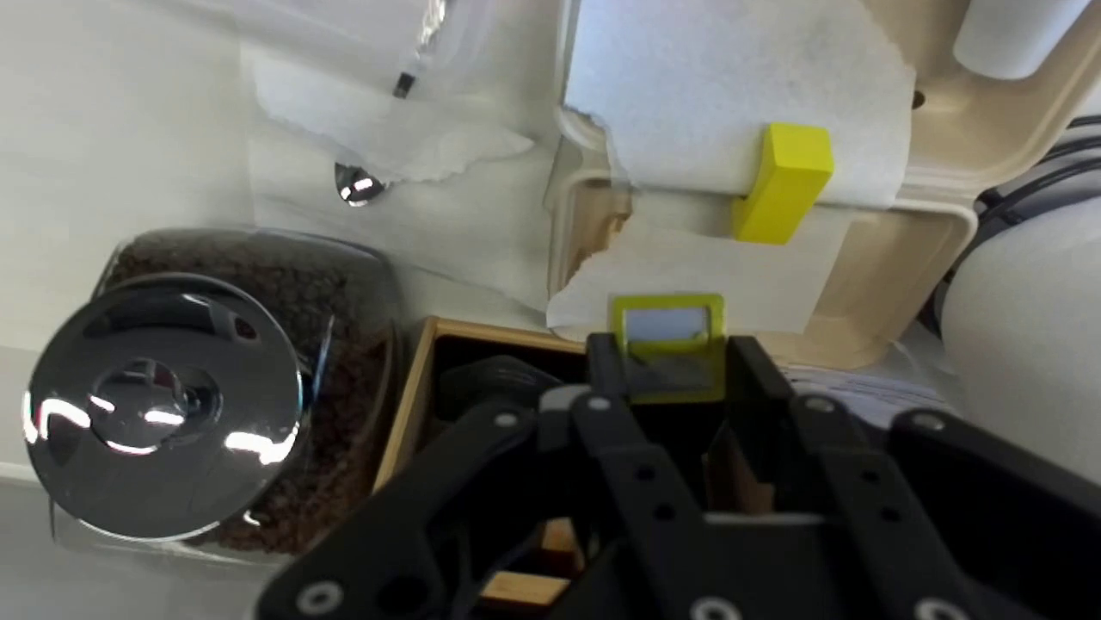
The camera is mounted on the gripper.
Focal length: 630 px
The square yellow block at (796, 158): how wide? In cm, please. 3.2 cm wide.
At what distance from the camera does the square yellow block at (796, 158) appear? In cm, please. Somewhere near 30.0 cm.
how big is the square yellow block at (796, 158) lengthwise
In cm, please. It measures roughly 6.4 cm.
